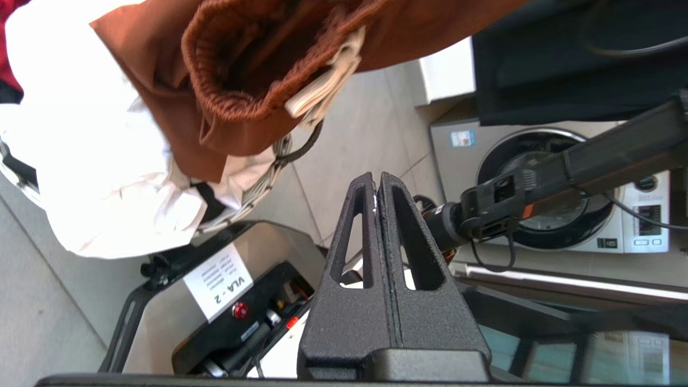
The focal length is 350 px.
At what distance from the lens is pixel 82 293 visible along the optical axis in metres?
0.659

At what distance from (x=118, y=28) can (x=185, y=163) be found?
163 millimetres

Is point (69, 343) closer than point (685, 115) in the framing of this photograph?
No

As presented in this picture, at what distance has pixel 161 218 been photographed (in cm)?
43.4

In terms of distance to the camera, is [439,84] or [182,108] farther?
[439,84]

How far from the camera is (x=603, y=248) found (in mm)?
1384

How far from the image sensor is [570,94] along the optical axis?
680 mm

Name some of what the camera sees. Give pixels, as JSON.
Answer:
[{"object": "washing machine", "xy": [566, 215]}]

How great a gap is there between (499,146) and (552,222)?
382mm

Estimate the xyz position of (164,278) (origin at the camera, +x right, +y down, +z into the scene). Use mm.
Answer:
(-289, 137, 563)

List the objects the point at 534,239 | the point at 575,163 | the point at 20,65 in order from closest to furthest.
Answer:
the point at 20,65 < the point at 575,163 < the point at 534,239

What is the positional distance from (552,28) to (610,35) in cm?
9.5

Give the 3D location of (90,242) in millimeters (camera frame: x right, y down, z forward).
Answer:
(-278, 53, 381)

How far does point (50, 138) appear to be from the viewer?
0.344 metres

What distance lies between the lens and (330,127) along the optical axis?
1.169 metres

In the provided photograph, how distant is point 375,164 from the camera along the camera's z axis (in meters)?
1.357

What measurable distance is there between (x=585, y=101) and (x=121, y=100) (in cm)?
75.6

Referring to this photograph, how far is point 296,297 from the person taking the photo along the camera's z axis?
77.0 centimetres
